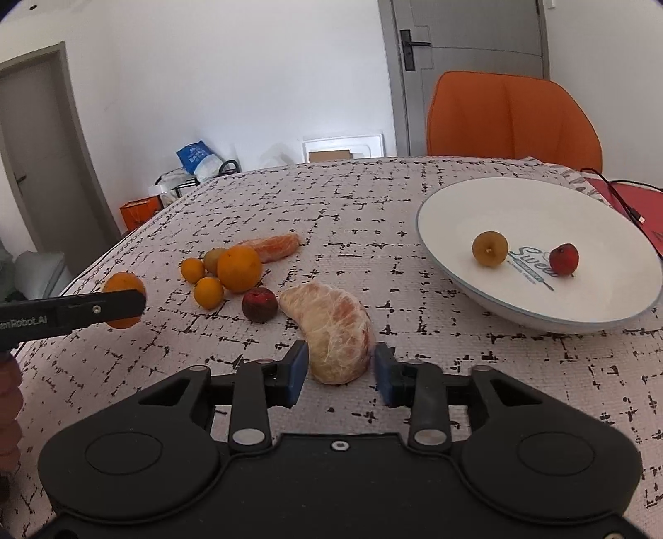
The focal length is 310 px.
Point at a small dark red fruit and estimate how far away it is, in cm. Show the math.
Location: (259, 304)
Opposite edges: (251, 288), (267, 321)
Size in pixels = sqrt((267 - 251)^2 + (321 - 288)^2) = 37 px
Physical size ≈ 2.5 cm
Distance from the camera = focal length * physical size / size in pixels = 310 * 2.5 / 37 = 20.9 cm
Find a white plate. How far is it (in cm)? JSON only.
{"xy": [553, 208], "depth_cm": 24.0}
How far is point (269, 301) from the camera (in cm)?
20.7
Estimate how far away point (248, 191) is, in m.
0.449
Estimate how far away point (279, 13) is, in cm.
122.2
